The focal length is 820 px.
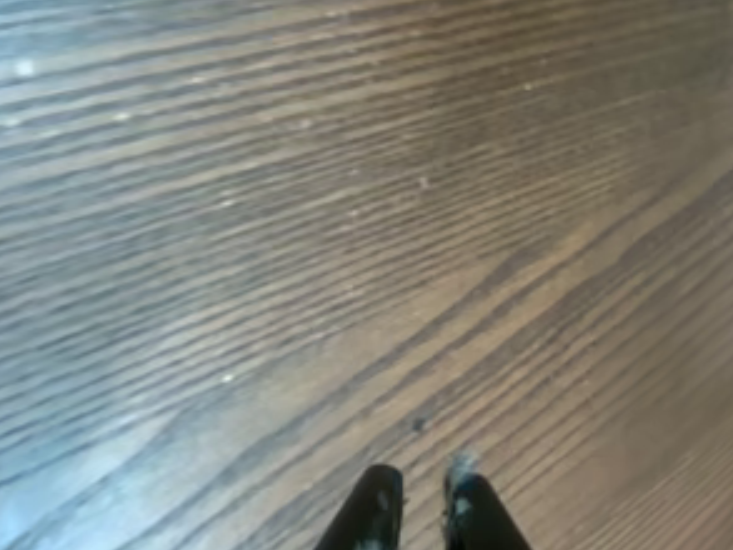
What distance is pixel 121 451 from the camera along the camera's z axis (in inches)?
7.23

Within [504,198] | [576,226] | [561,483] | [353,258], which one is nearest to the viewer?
[353,258]

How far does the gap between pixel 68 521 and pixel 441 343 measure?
10.2 centimetres

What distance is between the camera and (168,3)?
0.163 metres

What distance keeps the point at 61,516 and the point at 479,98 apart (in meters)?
0.139

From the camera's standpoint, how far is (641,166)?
0.258 m

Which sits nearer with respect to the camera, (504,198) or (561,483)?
(504,198)

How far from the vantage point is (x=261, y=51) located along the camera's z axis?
0.577 ft

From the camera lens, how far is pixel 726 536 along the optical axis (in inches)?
14.04

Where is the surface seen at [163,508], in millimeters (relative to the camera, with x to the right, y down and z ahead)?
(-46, 53, 193)

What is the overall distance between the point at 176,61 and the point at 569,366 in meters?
0.160

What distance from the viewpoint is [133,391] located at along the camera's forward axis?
0.181m

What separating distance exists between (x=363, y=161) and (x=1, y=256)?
82 millimetres

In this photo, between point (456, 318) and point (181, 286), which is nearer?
point (181, 286)

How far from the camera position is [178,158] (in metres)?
0.173

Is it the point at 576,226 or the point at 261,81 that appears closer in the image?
the point at 261,81

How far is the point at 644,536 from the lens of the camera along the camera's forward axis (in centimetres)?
31.7

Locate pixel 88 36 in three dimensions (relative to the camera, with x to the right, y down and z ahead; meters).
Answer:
(-0.052, -0.045, 0.156)

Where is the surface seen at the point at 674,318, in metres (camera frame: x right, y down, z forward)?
(0.113, 0.016, 0.292)

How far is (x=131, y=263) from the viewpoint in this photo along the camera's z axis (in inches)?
6.81

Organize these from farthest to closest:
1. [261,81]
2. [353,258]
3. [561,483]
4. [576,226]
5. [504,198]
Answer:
[561,483]
[576,226]
[504,198]
[353,258]
[261,81]

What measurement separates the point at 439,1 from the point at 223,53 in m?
0.059

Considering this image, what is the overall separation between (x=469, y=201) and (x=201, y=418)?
0.089 metres
